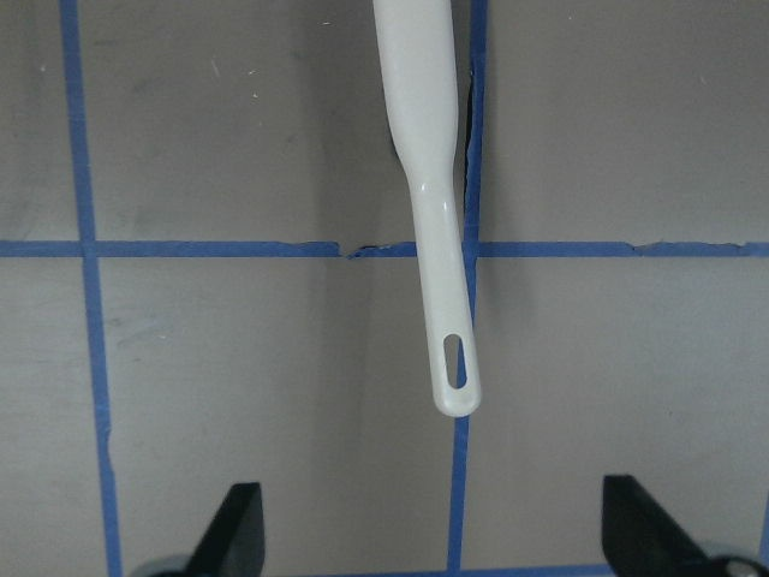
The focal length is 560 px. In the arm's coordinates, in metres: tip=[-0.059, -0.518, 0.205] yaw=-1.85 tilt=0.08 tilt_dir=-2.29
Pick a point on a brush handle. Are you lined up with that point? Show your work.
Brush handle: pixel (415, 33)
Where the gripper would land: (384, 335)
Gap right in the picture ≈ 0.017 m
Gap up in the picture ≈ 0.169 m
Picture right, in the arm's axes = (cos(yaw), sin(yaw)) = (cos(-1.85), sin(-1.85)) = (-0.276, -0.961)
Picture up, in the arm's axes = (-sin(yaw), cos(yaw)) = (0.961, -0.276)
Move = gap right × picture right + gap up × picture up = 0.017 × (-0.276, -0.961) + 0.169 × (0.961, -0.276) = (0.158, -0.063) m
New position = tip + move = (-0.059, -0.518) + (0.158, -0.063) = (0.099, -0.581) m
Length of the move = √(0.158² + (-0.063)²) = 0.170 m
Lined up (within 0.02 m)? 0.170 ≥ 0.02, so no
